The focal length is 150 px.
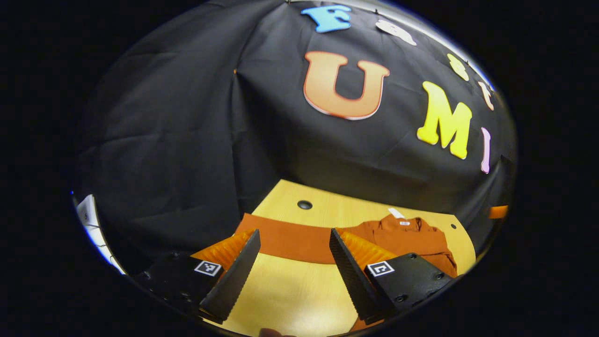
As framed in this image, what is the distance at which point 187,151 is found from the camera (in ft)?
1.36

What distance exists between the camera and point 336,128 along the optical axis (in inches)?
17.93

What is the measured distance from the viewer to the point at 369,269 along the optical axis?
6.2 centimetres

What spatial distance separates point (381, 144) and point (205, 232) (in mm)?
812

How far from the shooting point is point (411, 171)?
0.43 m

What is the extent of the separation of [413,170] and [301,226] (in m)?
0.45

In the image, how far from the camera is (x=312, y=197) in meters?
0.54

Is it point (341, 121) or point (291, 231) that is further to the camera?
point (341, 121)

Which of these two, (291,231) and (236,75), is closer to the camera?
(291,231)

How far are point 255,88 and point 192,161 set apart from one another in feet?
1.23

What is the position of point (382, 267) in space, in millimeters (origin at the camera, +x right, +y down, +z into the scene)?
(50, 66, 61)

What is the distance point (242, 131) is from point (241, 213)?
17.17 inches

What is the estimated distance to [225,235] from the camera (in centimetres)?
61.6

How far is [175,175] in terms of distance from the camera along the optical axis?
1.310 ft

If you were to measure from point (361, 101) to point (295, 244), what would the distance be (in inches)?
19.97

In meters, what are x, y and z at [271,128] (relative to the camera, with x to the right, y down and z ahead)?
(-0.098, -0.173, 0.514)

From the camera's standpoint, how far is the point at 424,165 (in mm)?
409

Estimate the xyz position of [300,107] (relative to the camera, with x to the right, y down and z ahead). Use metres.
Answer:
(0.006, -0.238, 0.455)

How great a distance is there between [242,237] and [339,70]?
1.880 feet

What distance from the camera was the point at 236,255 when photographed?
90mm
